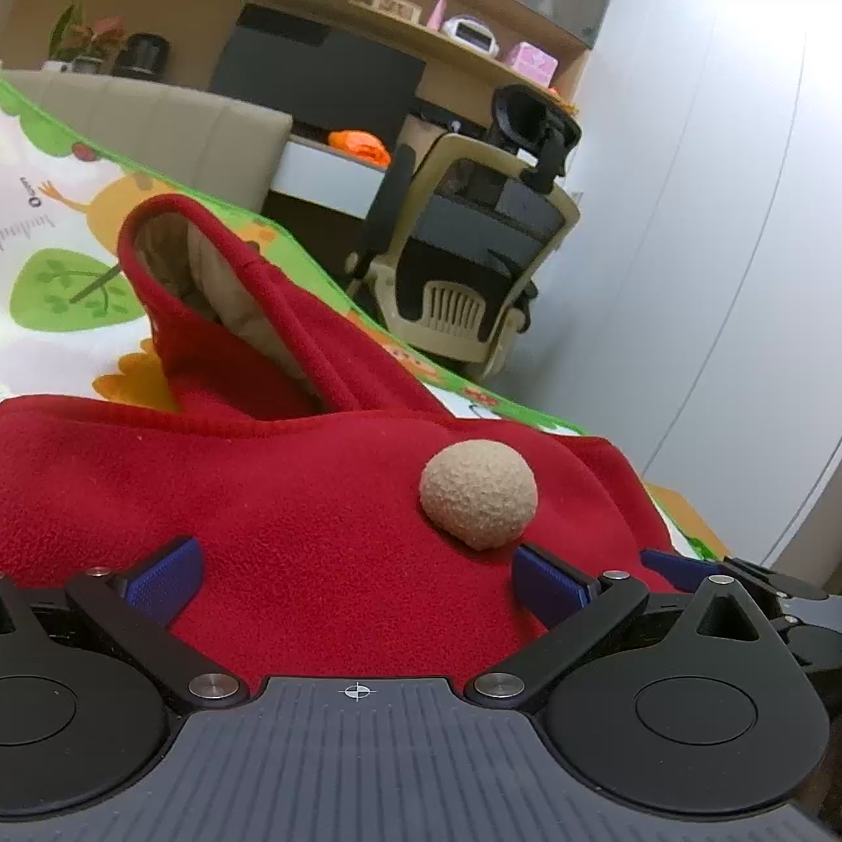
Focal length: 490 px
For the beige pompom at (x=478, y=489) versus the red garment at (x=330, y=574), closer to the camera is the red garment.
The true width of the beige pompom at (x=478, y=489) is 4.1 cm.
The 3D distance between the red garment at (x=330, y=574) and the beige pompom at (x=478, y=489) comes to 5.7 cm.
